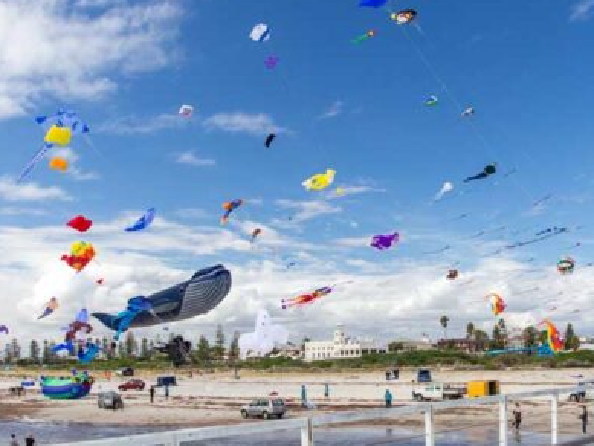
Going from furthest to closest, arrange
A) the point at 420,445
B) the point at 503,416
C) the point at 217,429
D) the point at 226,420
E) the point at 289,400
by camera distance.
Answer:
the point at 289,400 → the point at 226,420 → the point at 420,445 → the point at 503,416 → the point at 217,429

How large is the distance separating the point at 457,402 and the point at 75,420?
48214 mm

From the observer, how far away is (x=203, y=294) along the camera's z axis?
6878 cm

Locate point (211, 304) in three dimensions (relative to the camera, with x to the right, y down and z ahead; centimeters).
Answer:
(-776, 748, 6986)

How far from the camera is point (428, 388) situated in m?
54.9

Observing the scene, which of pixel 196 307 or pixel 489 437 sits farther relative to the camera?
pixel 196 307

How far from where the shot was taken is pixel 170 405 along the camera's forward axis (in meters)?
63.0

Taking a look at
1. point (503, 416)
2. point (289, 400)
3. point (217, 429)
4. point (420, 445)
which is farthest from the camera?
point (289, 400)

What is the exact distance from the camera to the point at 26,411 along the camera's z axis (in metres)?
62.5

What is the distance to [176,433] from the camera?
5.22 metres

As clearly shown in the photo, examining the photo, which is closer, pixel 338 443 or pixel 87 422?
pixel 338 443

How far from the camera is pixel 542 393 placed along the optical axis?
31.2 feet

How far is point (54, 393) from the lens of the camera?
251 ft

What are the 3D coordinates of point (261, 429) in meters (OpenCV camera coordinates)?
(-0.28, 1.68, 6.17)

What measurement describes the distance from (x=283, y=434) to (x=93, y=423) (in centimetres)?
1913

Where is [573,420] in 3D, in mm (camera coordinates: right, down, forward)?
(13728, 9846, 36613)

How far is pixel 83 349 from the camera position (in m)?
70.1

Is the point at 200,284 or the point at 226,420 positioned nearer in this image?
the point at 226,420

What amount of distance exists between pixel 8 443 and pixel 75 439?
3.41m

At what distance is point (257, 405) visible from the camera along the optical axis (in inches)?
1864

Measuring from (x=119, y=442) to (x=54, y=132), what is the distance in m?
20.6

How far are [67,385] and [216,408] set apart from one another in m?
23.9

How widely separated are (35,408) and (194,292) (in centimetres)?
1626
